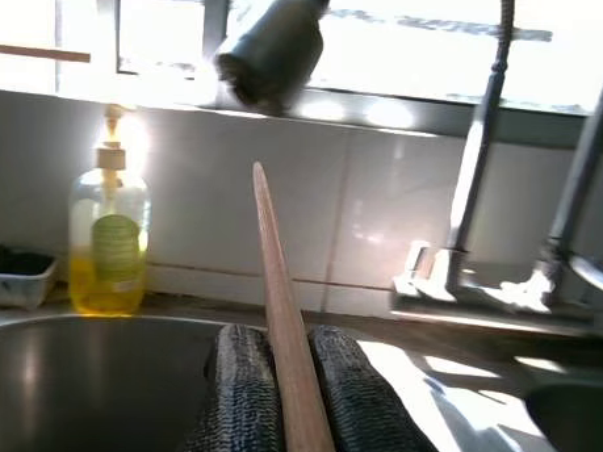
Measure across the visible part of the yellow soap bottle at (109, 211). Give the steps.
Actual span ≈ 18.7 cm
Opposite edges: (108, 316), (111, 105)
Span in the image = √((111 − 108)² + (316 − 105)²) = 211 px
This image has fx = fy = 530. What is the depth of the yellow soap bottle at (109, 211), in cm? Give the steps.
Distance from the camera = focal length × actual span ÷ span in the image = 530 × 18.7 ÷ 211 = 47.0 cm
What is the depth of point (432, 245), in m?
0.528
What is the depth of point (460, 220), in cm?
41.4
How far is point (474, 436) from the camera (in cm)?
38.6
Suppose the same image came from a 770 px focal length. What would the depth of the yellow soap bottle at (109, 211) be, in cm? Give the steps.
Distance from the camera = focal length × actual span ÷ span in the image = 770 × 18.7 ÷ 211 = 68.2 cm
